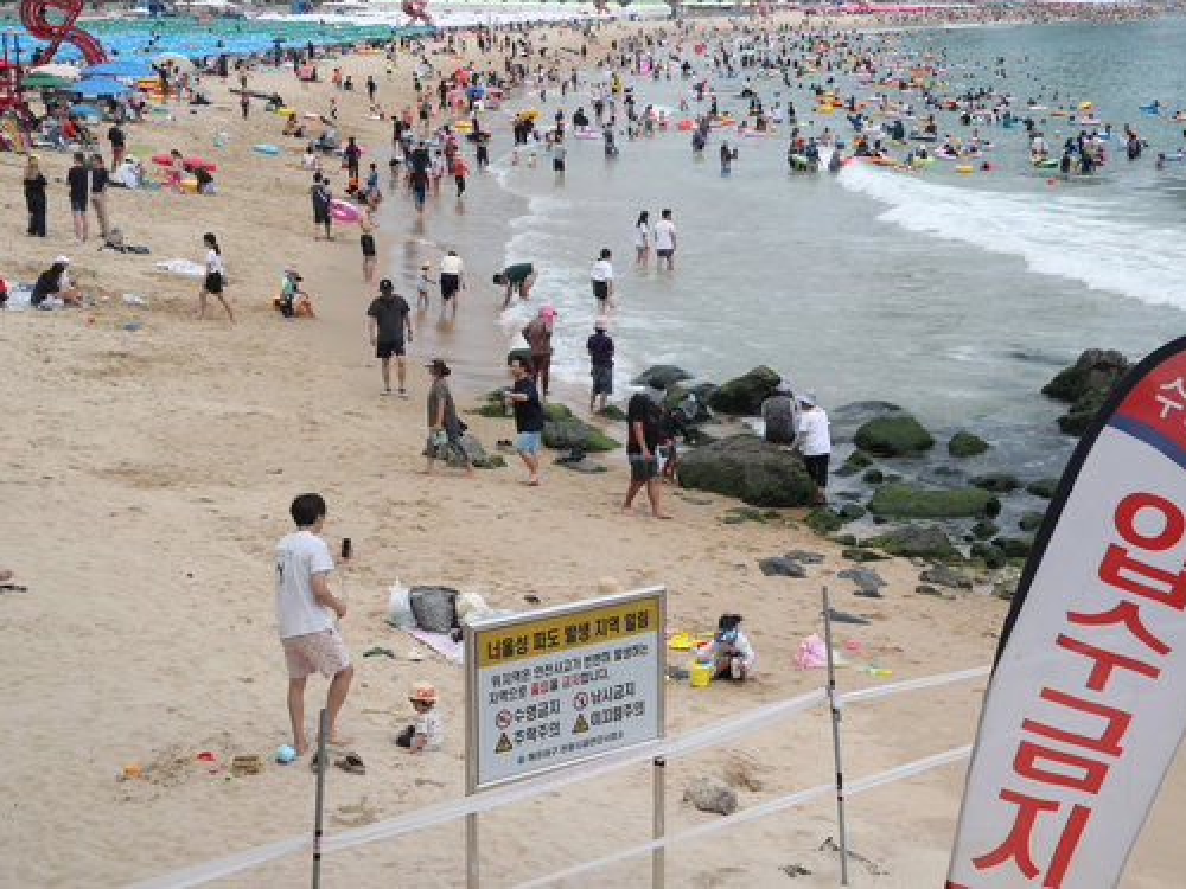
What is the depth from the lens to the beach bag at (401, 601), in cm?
1000.8
